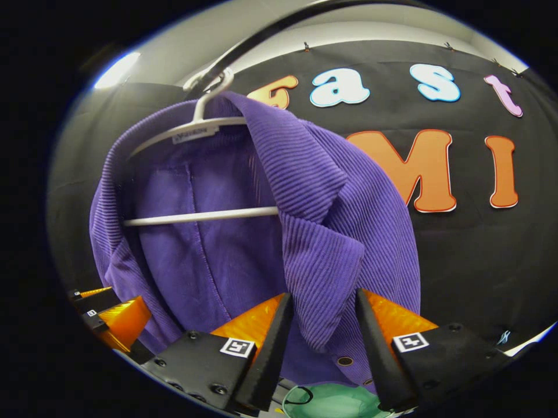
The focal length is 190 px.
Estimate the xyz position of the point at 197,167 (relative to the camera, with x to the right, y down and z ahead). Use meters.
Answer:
(-0.093, -0.051, 0.188)

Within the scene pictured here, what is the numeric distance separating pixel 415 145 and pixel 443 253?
44.8cm

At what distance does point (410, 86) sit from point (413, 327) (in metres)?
0.83

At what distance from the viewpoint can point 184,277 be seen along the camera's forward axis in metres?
0.19

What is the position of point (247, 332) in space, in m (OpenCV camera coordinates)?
(-0.022, 0.076, 0.080)

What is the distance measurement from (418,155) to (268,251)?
0.59 metres

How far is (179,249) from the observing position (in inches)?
7.58

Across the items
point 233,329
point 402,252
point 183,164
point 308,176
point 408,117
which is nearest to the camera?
point 233,329

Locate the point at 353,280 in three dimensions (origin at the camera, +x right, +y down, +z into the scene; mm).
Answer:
(54, 62, 123)

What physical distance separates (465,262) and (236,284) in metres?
0.74

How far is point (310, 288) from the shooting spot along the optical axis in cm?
12.7

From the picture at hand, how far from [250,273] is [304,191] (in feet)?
0.43

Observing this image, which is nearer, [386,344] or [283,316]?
[386,344]

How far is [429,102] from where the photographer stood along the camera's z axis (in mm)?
395

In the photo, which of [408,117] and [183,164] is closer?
[183,164]

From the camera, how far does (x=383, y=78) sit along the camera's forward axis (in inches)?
18.79

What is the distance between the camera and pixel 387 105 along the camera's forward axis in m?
0.49

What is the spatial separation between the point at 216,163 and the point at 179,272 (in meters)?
0.15

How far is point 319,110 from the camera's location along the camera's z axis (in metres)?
0.63

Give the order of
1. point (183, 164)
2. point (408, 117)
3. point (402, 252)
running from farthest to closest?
point (408, 117) → point (183, 164) → point (402, 252)

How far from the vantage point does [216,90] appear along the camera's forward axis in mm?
159

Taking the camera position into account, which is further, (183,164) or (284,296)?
(183,164)

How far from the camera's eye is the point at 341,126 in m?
0.59
